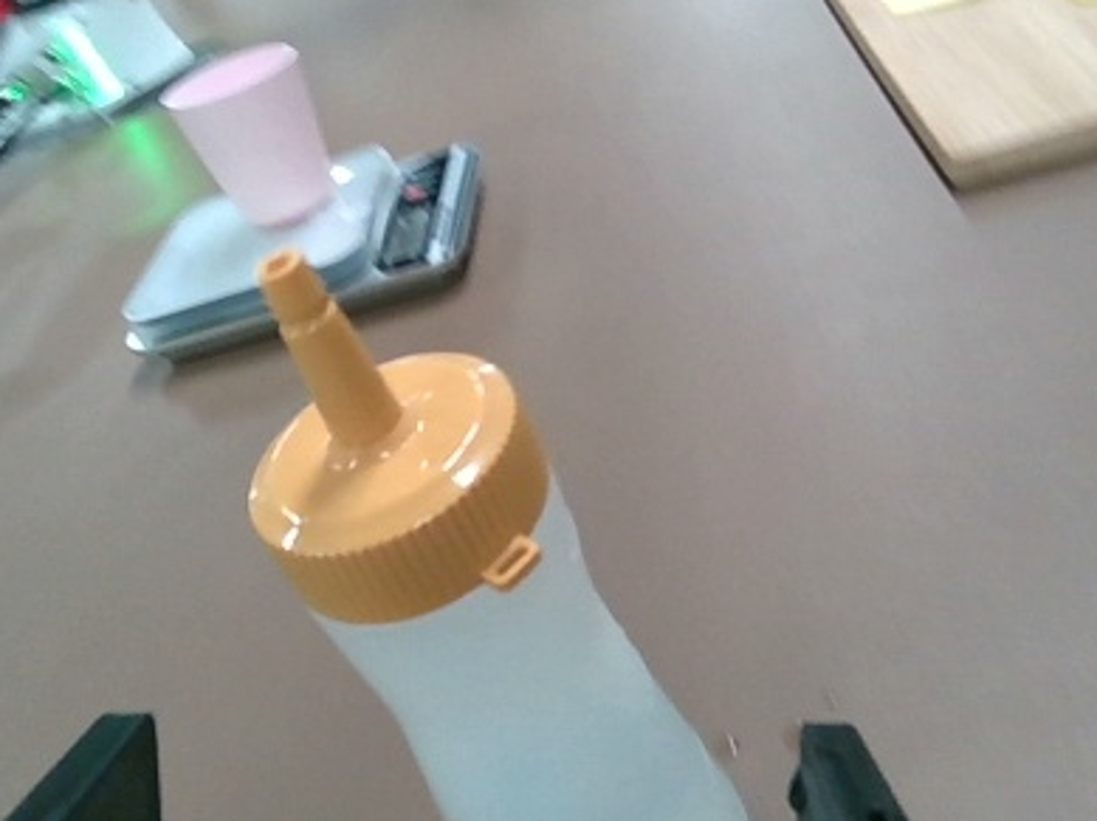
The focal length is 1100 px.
<question>Tell me: is the scale located at column 399, row 227 closer to or farther from the camera than the bottle?</question>
<answer>farther</answer>
<question>Seen from the camera, does the pink cup have to move closer or farther to get over to the bottle?</question>
<answer>closer</answer>
<question>In the wrist camera image, does the bottle need to be moved right or left to be at the pink cup?</question>
<answer>left</answer>
